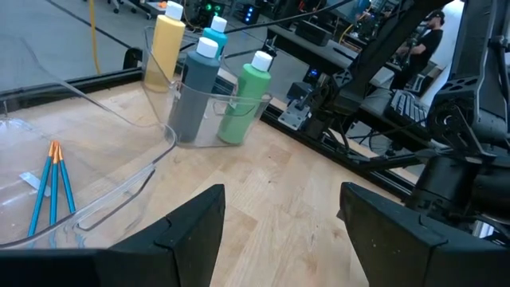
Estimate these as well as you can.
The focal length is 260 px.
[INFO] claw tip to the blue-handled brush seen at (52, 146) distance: 12.7 inches
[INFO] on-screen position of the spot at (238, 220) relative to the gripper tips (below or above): below
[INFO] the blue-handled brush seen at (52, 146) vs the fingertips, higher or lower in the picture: higher
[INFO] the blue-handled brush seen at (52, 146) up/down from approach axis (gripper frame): down: 1.9 inches
